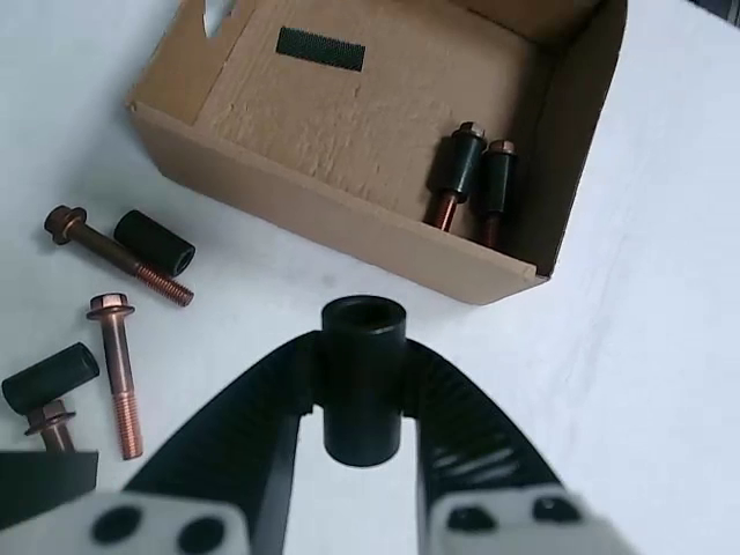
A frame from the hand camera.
Question: What is the distance between the camera and the cardboard box at pixel (319, 149) (inches)?
Answer: 11.4

Question: From the image, estimate how long the black strip at pixel (296, 43) really is. Use inches.
Answer: 1.9

Question: Of the copper bolt at pixel (111, 306) and the black strip at pixel (296, 43), which has the smaller depth?
Answer: copper bolt

